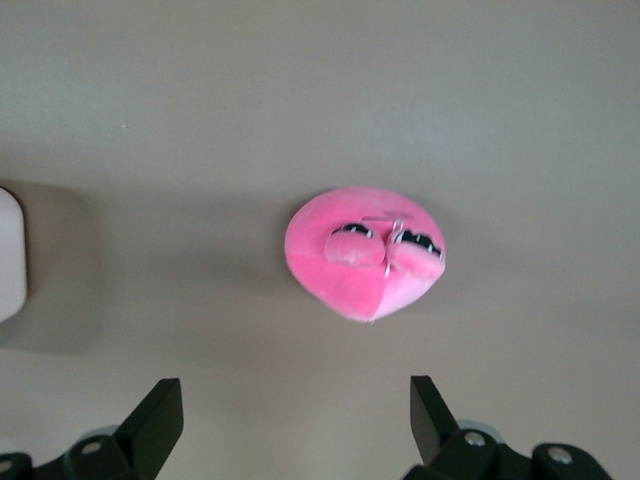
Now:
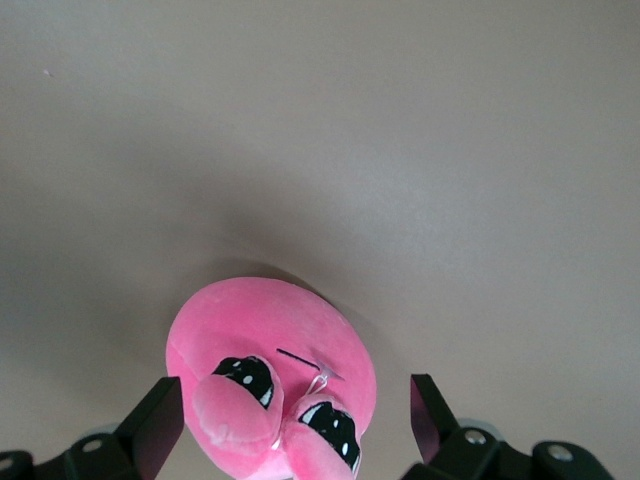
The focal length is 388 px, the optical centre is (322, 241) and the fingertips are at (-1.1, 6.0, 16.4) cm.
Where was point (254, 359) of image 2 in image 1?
[351, 222]
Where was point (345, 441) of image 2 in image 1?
[429, 244]
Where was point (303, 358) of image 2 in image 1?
[381, 216]
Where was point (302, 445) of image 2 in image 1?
[402, 251]
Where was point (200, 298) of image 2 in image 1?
[297, 218]
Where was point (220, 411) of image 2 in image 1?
[347, 244]
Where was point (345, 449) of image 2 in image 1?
[430, 248]
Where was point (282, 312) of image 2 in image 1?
[354, 199]
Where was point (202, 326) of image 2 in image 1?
[308, 228]
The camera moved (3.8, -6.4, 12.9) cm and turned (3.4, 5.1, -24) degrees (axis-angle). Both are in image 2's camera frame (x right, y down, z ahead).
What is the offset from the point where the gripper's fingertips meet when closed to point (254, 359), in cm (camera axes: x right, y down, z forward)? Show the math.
In image 1: (351, 222)
Lens distortion: small
Without the rotation = (351, 222) rotated by (-3.4, -5.1, 24) degrees = (318, 251)
Parallax in y = 251 − 359 = -108 px
Pixels from centre = 251 − 241 = 10 px
Depth = (focal length × move down − pixels from centre × move ahead) ÷ parallax = (388 × (-6.4) − 10 × 12.9) ÷ (-108) = (-2483.2 − 129) ÷ (-108) = -2612.2 ÷ (-108) = 24.2 cm
Right of the camera = (x − centre x) × depth ÷ focal length = (254 − 322) × 24.2 ÷ 388 = -4.2 cm
Down from the camera = (y − centre y) × depth ÷ focal length = (359 − 241) × 24.2 ÷ 388 = 7.4 cm
From the fingertips = (right, down, depth) − fingertips = (-4.2, 7.4, 24.2) − (-1.1, 6.0, 16.4) = (-3.1, 1.4, 7.8) cm
Between the fingers? no
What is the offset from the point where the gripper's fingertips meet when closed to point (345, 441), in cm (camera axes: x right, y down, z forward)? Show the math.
In image 1: (429, 244)
Lens distortion: small
Without the rotation = (429, 244) rotated by (-3.4, -5.1, 24) degrees = (379, 302)
Parallax in y = 302 − 441 = -139 px
Pixels from centre = 302 − 241 = 61 px
Depth = (focal length × move down − pixels from centre × move ahead) ÷ parallax = (388 × (-6.4) − 61 × 12.9) ÷ (-139) = (-2483.2 − 786.9) ÷ (-139) = -3270.1 ÷ (-139) = 23.5 cm
Right of the camera = (x − centre x) × depth ÷ focal length = (345 − 322) × 23.5 ÷ 388 = 1.4 cm
Down from the camera = (y − centre y) × depth ÷ focal length = (441 − 241) × 23.5 ÷ 388 = 12.1 cm
From the fingertips = (right, down, depth) − fingertips = (1.4, 12.1, 23.5) − (-1.1, 6.0, 16.4) = (2.5, 6.1, 7.1) cm
Between the fingers? no
